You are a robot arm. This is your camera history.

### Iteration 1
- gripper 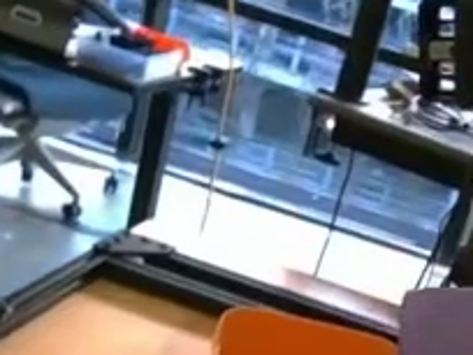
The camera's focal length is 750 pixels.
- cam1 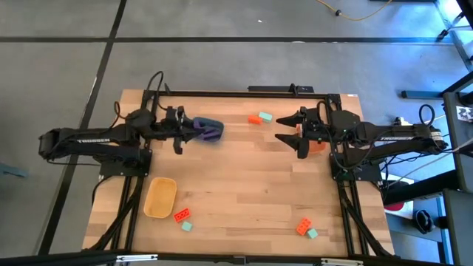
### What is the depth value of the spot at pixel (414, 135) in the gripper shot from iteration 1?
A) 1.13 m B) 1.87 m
A


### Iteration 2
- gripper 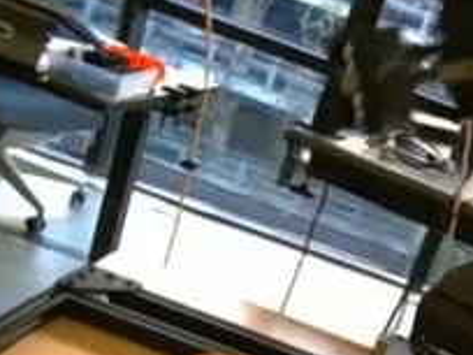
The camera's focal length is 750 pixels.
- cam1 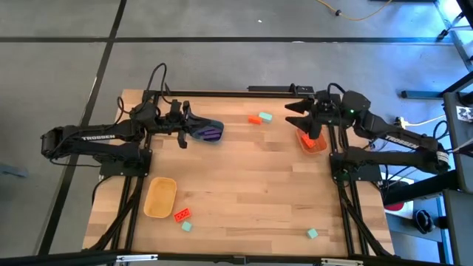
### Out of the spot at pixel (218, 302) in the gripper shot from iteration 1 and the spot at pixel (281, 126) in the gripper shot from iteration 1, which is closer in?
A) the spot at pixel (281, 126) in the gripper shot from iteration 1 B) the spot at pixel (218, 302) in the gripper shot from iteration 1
B

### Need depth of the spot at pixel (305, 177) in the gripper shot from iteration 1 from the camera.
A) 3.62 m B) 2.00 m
A


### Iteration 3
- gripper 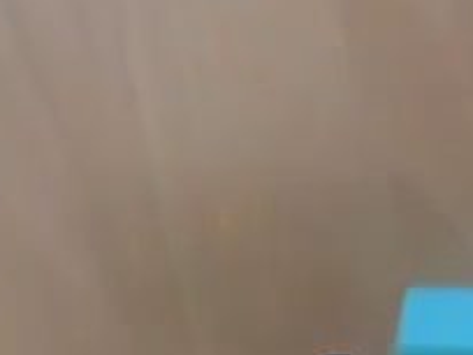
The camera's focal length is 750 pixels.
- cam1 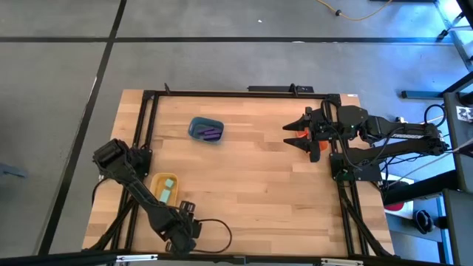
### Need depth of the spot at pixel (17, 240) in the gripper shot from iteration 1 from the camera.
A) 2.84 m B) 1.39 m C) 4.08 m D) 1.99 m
A

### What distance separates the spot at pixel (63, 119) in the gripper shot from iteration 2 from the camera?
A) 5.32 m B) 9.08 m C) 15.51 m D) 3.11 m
D

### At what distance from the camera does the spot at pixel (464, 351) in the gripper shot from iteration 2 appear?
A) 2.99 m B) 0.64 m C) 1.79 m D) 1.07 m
B

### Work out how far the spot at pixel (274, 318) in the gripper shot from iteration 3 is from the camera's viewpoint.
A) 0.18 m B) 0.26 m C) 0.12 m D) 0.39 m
C

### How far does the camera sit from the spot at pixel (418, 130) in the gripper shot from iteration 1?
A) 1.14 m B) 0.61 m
A

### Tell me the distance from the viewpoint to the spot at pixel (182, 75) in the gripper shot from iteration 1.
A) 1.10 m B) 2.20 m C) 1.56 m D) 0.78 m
B

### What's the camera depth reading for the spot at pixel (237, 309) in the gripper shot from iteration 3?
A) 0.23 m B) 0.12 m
B

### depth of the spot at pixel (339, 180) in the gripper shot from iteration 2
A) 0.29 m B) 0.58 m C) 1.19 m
C

